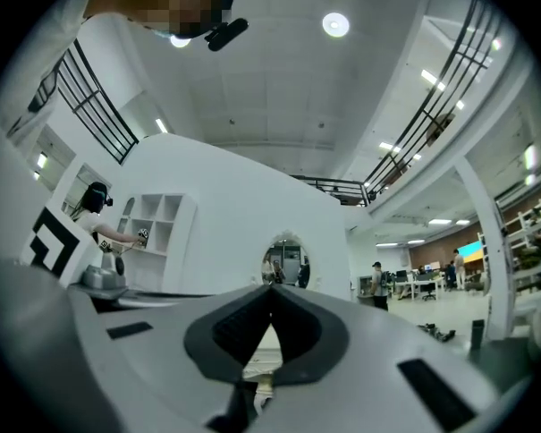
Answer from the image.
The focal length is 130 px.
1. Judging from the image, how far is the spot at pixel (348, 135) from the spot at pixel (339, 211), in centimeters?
381.6 cm
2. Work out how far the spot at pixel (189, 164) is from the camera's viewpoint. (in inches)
65.0 in
